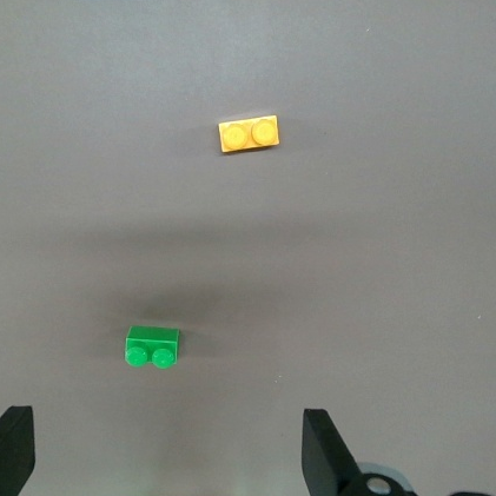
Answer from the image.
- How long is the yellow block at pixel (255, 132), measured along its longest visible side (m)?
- I'd say 0.061 meters.
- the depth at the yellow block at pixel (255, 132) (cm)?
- Its depth is about 48.6 centimeters.
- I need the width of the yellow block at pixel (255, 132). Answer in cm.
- 3.2 centimeters or so.
